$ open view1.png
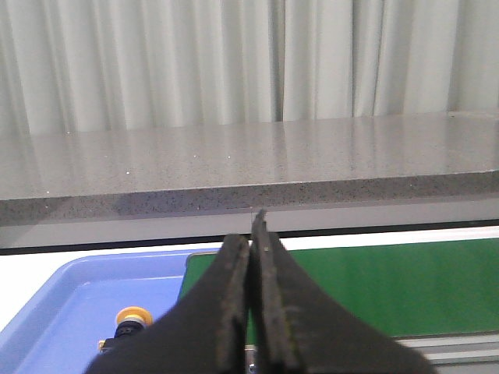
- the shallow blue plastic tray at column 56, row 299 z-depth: 45.3 cm
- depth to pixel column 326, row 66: 102.3 cm
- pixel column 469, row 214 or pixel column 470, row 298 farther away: pixel column 469, row 214
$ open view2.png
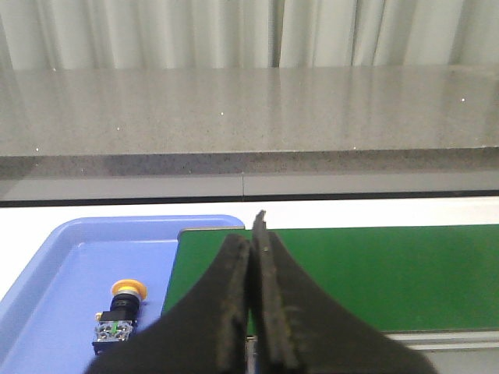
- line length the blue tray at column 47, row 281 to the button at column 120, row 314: 13.4 cm
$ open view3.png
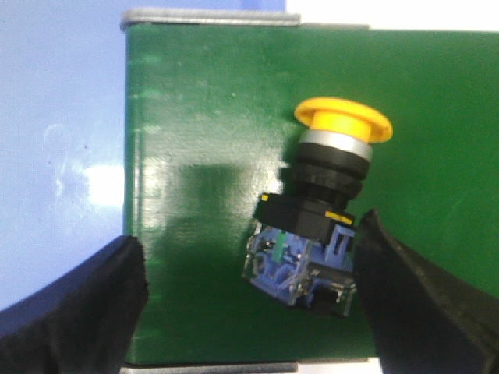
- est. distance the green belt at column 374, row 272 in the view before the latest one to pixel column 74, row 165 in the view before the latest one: 44.8 cm
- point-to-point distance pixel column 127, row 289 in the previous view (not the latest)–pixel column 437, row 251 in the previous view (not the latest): 33.1 cm
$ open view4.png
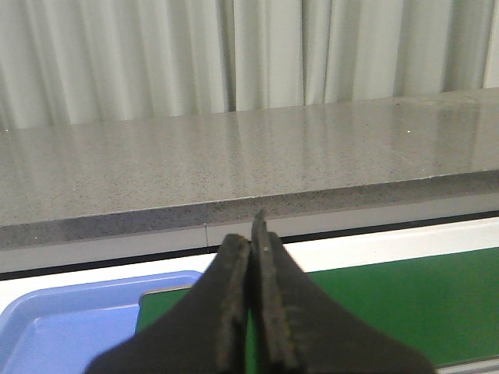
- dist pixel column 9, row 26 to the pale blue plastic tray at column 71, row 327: 83.2 cm
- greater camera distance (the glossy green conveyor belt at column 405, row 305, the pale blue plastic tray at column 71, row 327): the pale blue plastic tray
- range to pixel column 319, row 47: 113.7 cm
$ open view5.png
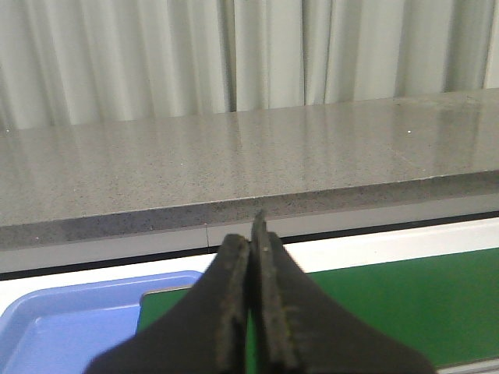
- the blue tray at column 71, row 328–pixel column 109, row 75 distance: 77.2 cm
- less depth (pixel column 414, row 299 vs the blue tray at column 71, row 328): pixel column 414, row 299
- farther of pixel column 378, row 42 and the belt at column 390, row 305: pixel column 378, row 42
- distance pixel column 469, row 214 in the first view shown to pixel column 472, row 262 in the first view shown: 25.1 cm
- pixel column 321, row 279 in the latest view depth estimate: 44.6 cm
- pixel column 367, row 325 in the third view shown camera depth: 16.9 cm
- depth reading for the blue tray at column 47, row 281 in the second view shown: 45.7 cm
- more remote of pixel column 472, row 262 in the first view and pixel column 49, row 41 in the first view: pixel column 49, row 41 in the first view
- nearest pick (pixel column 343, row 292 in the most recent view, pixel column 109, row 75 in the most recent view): pixel column 343, row 292 in the most recent view
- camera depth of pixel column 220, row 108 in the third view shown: 16.7 cm
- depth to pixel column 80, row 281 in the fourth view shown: 56.4 cm
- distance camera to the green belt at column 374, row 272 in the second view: 38.8 cm
